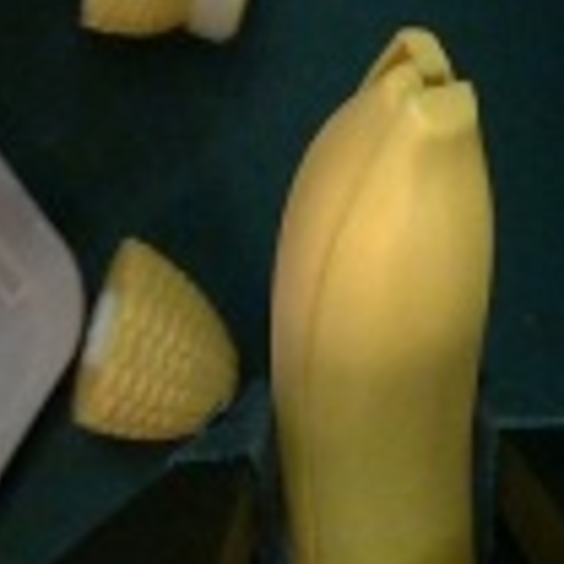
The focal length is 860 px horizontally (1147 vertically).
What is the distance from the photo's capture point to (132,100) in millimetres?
226

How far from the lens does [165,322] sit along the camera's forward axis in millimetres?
202

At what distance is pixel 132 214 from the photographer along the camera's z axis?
22.6cm

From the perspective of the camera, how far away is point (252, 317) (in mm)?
230

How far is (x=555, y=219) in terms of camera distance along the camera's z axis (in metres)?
0.24

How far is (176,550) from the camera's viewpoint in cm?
9.2

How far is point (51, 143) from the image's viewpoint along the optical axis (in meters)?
0.22

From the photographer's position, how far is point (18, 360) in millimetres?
221

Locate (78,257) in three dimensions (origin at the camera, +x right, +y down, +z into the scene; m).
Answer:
(-0.052, -0.005, 0.224)

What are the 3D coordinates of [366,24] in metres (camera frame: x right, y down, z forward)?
(0.023, -0.052, 0.232)

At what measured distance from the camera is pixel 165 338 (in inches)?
7.92

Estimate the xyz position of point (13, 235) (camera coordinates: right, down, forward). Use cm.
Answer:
(-6.7, -0.8, 21.6)
